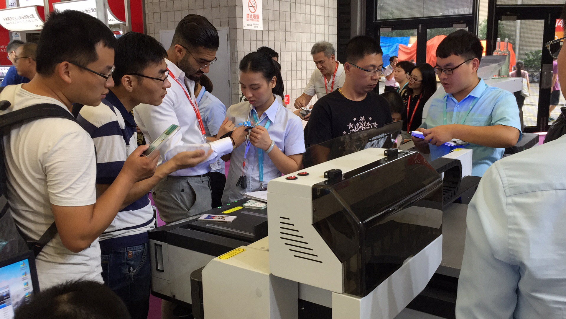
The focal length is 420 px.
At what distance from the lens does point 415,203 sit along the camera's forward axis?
118 centimetres

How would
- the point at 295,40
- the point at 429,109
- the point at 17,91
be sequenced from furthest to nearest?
the point at 295,40 → the point at 429,109 → the point at 17,91

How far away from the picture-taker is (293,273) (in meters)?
1.02

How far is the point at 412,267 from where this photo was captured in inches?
44.1

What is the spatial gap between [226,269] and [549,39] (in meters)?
8.90

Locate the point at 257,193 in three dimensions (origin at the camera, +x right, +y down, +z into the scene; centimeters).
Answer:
(-11, 15, 184)

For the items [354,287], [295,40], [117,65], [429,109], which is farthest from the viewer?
[295,40]

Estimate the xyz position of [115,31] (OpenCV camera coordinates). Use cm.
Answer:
(-206, -157, 519)

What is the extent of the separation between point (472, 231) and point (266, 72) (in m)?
1.63

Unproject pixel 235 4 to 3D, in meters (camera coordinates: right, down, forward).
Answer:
(-0.67, -2.19, 6.00)

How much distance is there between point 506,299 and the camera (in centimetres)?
72

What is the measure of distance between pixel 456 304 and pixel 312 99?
7178 millimetres

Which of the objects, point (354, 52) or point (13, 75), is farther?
point (13, 75)

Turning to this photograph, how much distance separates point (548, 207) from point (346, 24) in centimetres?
831

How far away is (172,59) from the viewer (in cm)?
226

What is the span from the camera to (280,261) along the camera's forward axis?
104 cm

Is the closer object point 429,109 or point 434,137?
point 434,137

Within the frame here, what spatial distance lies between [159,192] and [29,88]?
978 millimetres

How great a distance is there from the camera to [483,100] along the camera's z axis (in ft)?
7.13

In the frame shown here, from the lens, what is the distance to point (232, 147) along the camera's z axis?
1975 mm

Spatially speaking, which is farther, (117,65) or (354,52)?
(354,52)

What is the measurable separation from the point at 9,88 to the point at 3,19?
17.3ft

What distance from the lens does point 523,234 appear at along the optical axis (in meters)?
0.66
